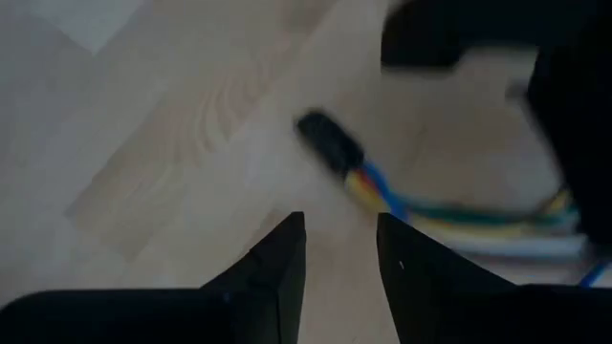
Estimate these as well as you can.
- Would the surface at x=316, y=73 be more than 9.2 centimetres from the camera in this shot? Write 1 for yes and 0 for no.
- 1
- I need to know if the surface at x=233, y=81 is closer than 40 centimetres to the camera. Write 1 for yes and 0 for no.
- 1
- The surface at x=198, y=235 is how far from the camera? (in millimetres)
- 168 millimetres
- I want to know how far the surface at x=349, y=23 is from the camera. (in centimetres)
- 18.7 centimetres
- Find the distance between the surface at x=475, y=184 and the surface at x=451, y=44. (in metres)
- 0.108 metres
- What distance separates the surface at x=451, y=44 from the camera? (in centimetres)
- 10.2 centimetres
